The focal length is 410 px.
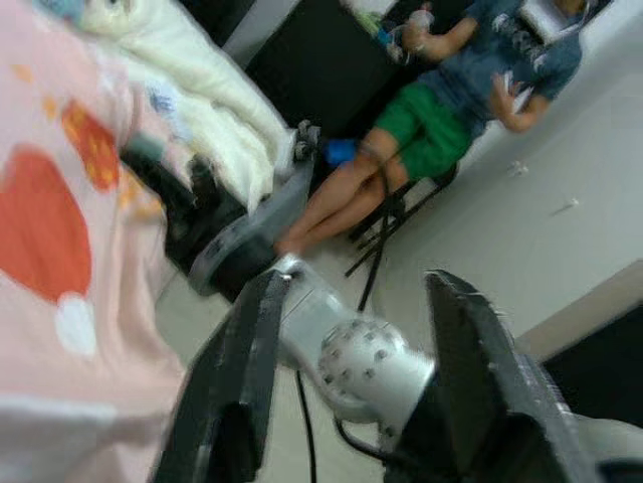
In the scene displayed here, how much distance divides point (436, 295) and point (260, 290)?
4.5 cm

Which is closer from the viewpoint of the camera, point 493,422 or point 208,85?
point 493,422

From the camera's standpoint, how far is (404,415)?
0.224m

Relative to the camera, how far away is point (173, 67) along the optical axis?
92.8cm

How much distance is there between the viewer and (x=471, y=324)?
0.083 metres

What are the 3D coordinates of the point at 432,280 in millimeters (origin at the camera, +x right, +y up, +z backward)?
(30, -11, -109)

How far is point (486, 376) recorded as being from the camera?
0.239ft

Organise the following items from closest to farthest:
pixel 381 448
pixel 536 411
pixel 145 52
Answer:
pixel 536 411
pixel 381 448
pixel 145 52

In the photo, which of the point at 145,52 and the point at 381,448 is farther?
the point at 145,52

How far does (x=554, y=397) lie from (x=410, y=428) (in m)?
0.170

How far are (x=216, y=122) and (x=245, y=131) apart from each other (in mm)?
83

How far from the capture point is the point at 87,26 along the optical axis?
764mm

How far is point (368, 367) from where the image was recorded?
0.235 metres

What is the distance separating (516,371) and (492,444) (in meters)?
0.013

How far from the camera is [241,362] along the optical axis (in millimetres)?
74

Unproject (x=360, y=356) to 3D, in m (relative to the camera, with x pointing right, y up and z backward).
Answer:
(0.023, -0.069, -0.239)

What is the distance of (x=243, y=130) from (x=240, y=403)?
3.060ft

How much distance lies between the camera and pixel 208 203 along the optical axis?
27.0 centimetres

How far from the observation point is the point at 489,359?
0.244ft

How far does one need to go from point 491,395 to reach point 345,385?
17.9cm

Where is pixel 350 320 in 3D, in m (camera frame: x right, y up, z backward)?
(0.018, -0.051, -0.257)

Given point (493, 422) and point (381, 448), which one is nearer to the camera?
point (493, 422)

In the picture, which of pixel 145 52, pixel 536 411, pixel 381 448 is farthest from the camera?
pixel 145 52
